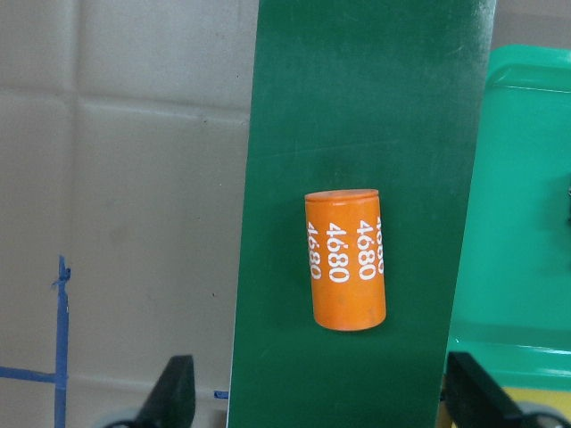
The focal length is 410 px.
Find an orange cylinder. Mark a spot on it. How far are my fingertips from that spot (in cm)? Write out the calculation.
Where the fingertips would meet: pixel (318, 366), depth ≈ 16.0 cm
Orange cylinder: pixel (343, 218), depth ≈ 23.9 cm
Forward = object depth - fingertip depth = 23.9 - 16.0 = 7.9 cm
Right of the fingertips ≈ 2.0 cm
Down from the fingertips ≈ -5.6 cm
Distance = sqrt(forward^2 + right^2 + down^2) = sqrt(7.9^2 + 2.0^2 + (-5.6)^2) = 9.9 cm
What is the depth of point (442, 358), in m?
0.285
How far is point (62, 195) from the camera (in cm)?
34.8
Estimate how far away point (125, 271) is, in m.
0.355
